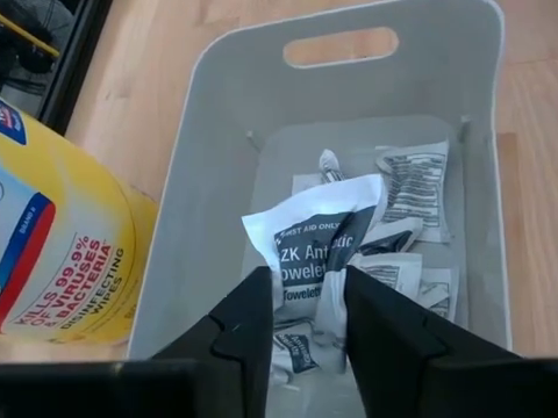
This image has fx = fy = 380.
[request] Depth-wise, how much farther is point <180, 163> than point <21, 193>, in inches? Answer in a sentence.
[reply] In this image, point <180, 163> is behind point <21, 193> by roughly 1.4 in.
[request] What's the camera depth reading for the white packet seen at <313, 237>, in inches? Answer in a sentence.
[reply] The white packet seen at <313, 237> appears at a camera distance of 4.1 in.
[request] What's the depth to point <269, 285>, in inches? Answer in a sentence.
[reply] From the viewpoint of this photo, point <269, 285> is 3.6 in away.
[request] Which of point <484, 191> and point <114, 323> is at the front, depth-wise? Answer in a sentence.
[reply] Of point <484, 191> and point <114, 323>, nearest the camera position is point <484, 191>.
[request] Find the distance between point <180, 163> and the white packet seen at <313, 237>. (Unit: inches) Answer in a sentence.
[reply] Taking depth into account, point <180, 163> and the white packet seen at <313, 237> are 3.7 in apart.
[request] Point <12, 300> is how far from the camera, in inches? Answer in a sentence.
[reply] Relative to the camera, point <12, 300> sits at a depth of 5.8 in.
